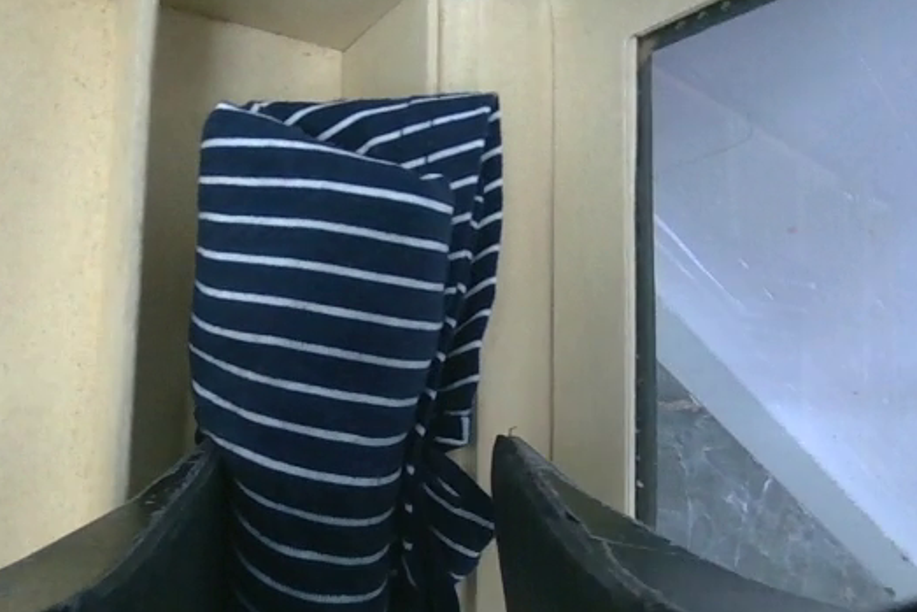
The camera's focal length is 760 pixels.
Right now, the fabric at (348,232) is 48 mm from the gripper tips.
